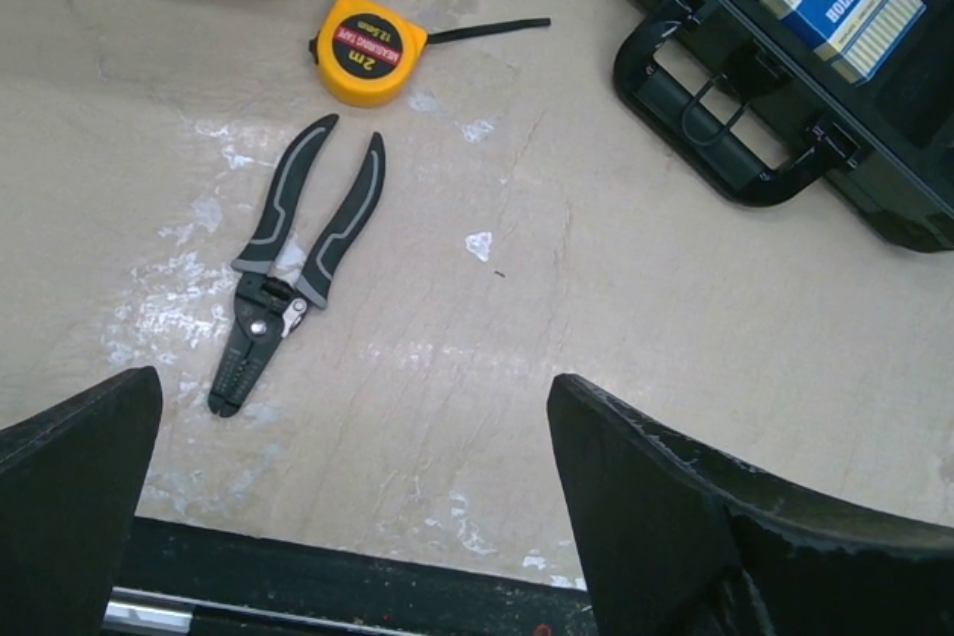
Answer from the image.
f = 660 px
L/R of the case handle @ (660,100) w.r.t. gripper = right
fingertips to the yellow tape measure @ (366,44) = 27.0 centimeters
the case handle @ (660,100) forward separation from fingertips along the gripper's pointing direction = 26.0 centimeters
